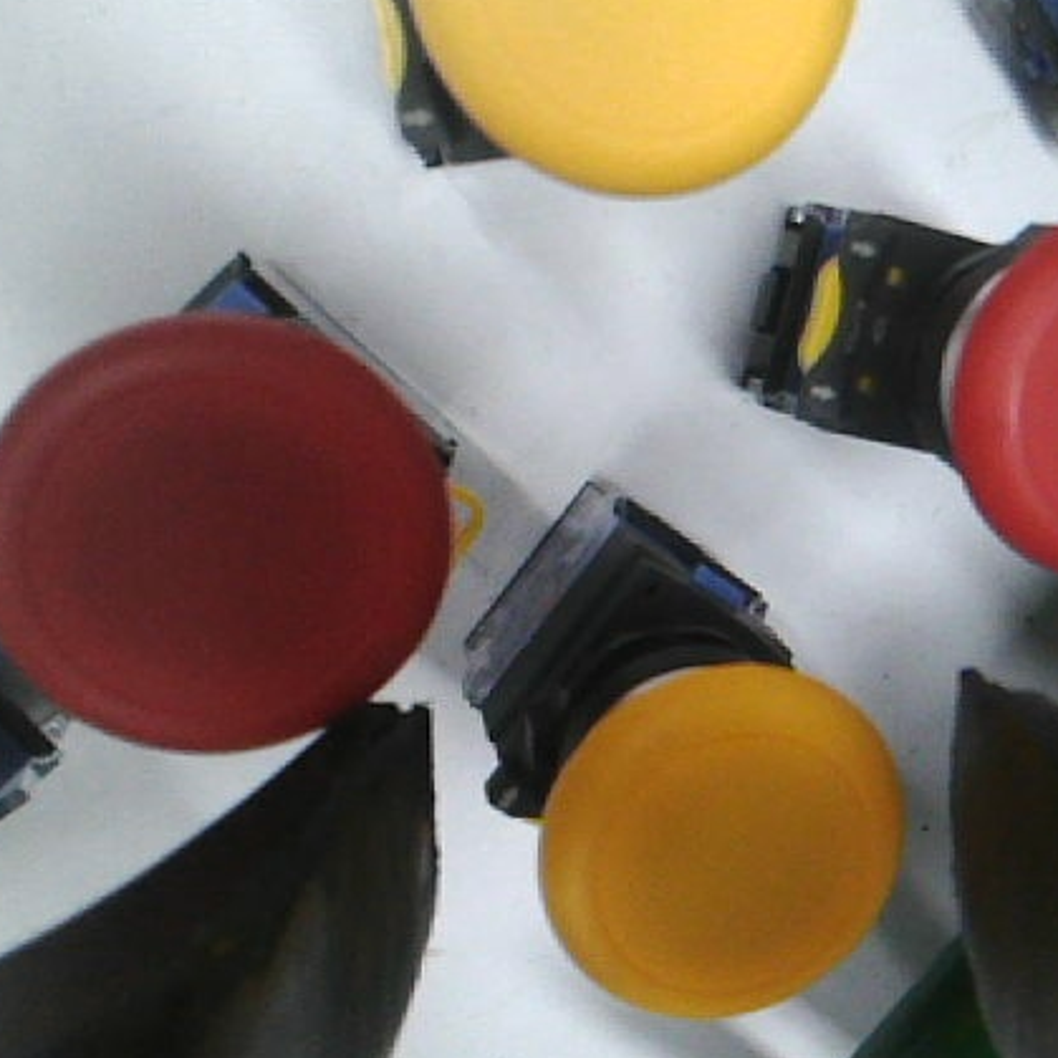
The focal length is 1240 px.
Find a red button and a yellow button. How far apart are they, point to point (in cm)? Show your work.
Red button: pixel (210, 521), depth ≈ 10.5 cm
Yellow button: pixel (725, 811), depth ≈ 12.3 cm
Difference in the image plane ≈ 5.3 cm
Depth difference = 12.3 − 10.5 = 1.8 cm
Distance = √(difference in the image plane² + depth difference²) = √(5.3² + 1.8²) = 5.6 cm
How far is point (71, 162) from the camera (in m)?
0.162
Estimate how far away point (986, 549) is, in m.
0.212
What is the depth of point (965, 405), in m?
0.123
